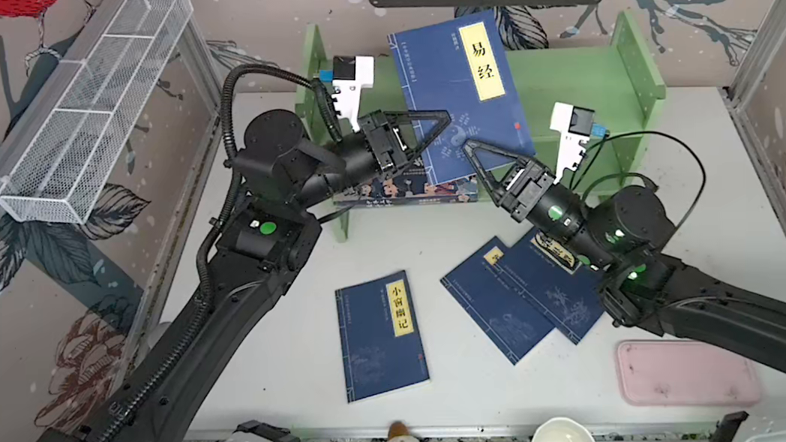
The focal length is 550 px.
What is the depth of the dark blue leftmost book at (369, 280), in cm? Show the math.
Opposite edges: (334, 291), (404, 269)
Physical size ≈ 12.2 cm
Size in pixels = √((404 - 334)² + (291 - 269)²) = 73 px
Distance from the camera = focal length × physical size / size in pixels = 550 × 12.2 / 73 = 91.9 cm
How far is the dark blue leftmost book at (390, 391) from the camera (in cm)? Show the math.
Opposite edges: (349, 404), (430, 378)
Physical size ≈ 12.6 cm
Size in pixels = √((430 - 349)² + (404 - 378)²) = 85 px
Distance from the camera = focal length × physical size / size in pixels = 550 × 12.6 / 85 = 81.5 cm
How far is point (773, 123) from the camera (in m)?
1.135
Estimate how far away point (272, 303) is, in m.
0.526
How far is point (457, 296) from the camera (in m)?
0.921
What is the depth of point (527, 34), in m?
1.164
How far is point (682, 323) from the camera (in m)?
0.544
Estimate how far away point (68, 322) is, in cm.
80.7
